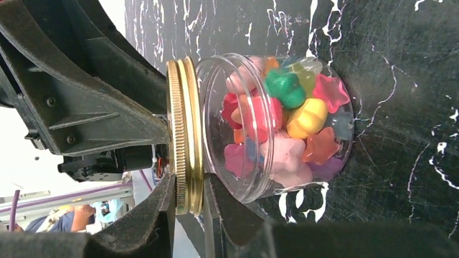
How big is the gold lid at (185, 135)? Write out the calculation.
Actual size ≈ 6.9 cm
Endpoints: (182, 60), (189, 211)
Apparent size = √((189 - 182)² + (211 - 60)²) = 151 px
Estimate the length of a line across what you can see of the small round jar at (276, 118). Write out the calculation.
Actual size ≈ 7.2 cm
Endpoints: (271, 56), (284, 192)
Apparent size = √((284 - 271)² + (192 - 56)²) = 137 px
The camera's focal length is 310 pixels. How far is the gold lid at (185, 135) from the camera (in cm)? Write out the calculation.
Distance from the camera = focal length × actual size / apparent size = 310 × 6.9 / 151 = 14.2 cm
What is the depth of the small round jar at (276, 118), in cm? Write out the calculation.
Distance from the camera = focal length × actual size / apparent size = 310 × 7.2 / 137 = 16.3 cm
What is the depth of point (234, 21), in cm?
25.5
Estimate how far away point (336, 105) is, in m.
0.15
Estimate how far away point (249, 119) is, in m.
0.14
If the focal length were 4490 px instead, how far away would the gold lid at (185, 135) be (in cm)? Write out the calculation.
Distance from the camera = focal length × actual size / apparent size = 4490 × 6.9 / 151 = 205.2 cm
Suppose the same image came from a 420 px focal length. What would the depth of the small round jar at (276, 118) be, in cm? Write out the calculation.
Distance from the camera = focal length × actual size / apparent size = 420 × 7.2 / 137 = 22.1 cm
